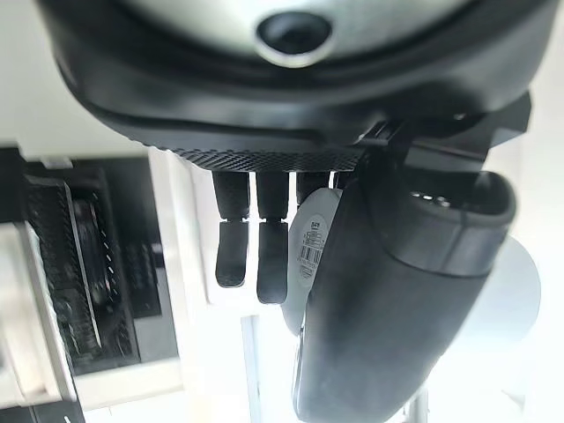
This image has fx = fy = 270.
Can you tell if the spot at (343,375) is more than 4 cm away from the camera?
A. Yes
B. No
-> A. Yes
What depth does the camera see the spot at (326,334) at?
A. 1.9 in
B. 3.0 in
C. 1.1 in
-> B. 3.0 in
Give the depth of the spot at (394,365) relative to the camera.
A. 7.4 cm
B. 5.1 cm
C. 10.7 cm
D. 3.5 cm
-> A. 7.4 cm
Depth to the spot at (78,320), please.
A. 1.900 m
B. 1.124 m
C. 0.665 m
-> C. 0.665 m
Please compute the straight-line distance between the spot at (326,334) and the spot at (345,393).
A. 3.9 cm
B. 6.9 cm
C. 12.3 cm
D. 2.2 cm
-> D. 2.2 cm
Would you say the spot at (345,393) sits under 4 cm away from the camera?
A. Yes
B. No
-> B. No
